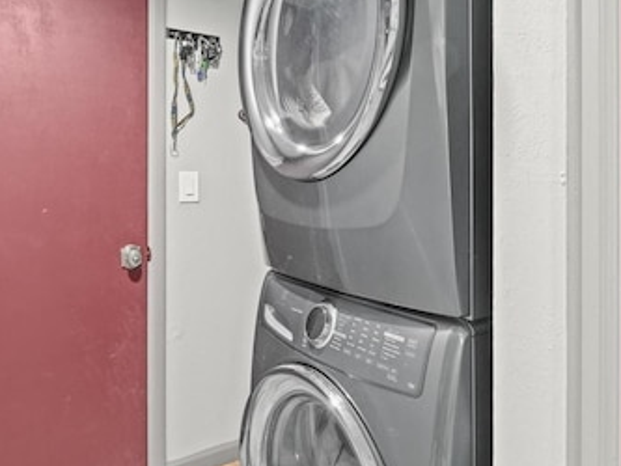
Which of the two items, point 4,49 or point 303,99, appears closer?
point 303,99

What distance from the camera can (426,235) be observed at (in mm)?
805

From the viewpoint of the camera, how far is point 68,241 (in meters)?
2.01

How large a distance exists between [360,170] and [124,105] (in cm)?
146

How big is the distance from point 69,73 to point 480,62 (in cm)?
165

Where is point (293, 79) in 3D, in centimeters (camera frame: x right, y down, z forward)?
(-3, -33, 110)

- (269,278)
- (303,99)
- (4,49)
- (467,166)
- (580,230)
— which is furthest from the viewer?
(4,49)

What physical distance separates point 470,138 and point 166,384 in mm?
1849

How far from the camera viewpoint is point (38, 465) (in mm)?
2045

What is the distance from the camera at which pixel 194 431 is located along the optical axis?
2.34 m

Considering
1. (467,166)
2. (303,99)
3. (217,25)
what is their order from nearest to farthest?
(467,166) < (303,99) < (217,25)

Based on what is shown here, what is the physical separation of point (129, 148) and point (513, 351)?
1.76m

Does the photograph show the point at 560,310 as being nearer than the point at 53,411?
Yes

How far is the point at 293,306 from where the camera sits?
44.7 inches

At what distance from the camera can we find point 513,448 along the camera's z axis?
72 centimetres

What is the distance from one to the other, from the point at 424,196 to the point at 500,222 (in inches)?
5.2

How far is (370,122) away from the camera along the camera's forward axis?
85 cm

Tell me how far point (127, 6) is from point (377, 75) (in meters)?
1.57

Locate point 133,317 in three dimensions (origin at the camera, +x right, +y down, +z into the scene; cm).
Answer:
(-67, 32, 216)

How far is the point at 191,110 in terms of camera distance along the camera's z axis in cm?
218

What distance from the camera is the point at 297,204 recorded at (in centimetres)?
108

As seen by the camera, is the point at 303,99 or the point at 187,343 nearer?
the point at 303,99

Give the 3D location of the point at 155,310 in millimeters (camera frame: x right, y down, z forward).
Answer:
(-595, 296, 2193)
